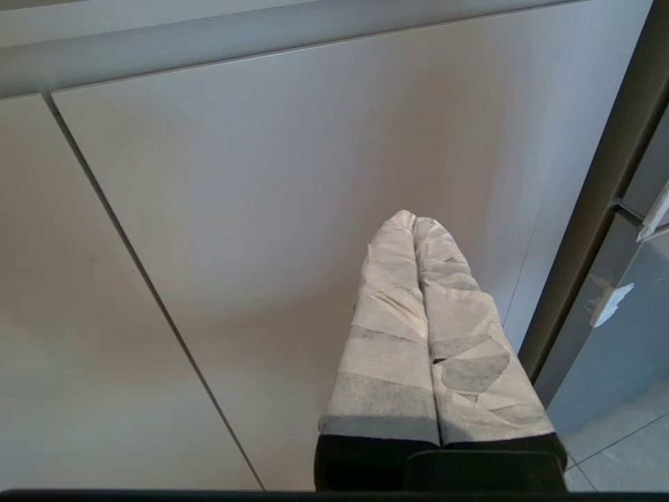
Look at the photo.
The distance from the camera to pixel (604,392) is 100.7 cm.
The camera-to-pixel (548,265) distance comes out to 69.3 cm.
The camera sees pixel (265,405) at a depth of 64.0 cm.
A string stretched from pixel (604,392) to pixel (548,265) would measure 52.5 cm.
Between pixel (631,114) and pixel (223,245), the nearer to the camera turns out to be pixel (223,245).
